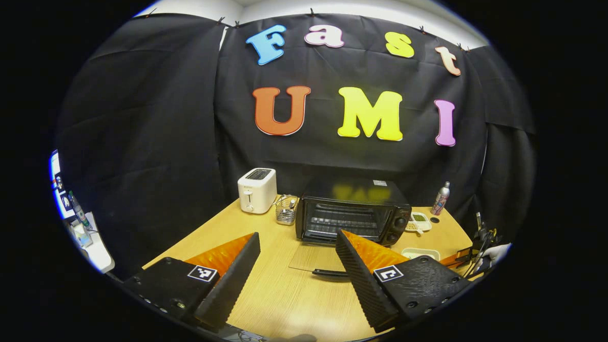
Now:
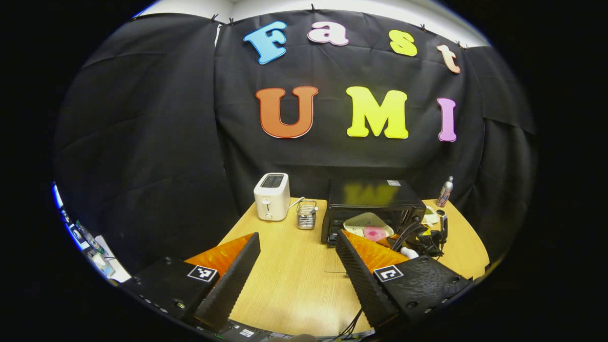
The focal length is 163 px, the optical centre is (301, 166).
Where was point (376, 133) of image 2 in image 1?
[368, 134]
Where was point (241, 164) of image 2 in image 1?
[234, 159]
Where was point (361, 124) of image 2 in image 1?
[352, 124]
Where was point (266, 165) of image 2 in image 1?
[257, 160]
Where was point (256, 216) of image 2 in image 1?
[239, 208]
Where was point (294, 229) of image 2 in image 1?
[273, 224]
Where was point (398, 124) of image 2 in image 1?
[392, 125]
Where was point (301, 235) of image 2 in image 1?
[280, 230]
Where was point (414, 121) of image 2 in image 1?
[409, 123]
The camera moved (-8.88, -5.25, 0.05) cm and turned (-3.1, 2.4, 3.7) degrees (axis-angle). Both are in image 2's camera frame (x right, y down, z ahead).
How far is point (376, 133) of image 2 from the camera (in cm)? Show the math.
Same point in image 1: (368, 134)
Lens distortion: too large to triangulate
Estimated depth: about 73.0 cm
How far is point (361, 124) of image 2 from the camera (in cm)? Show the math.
Same point in image 1: (352, 124)
Lens distortion: too large to triangulate
Estimated depth: about 72.5 cm
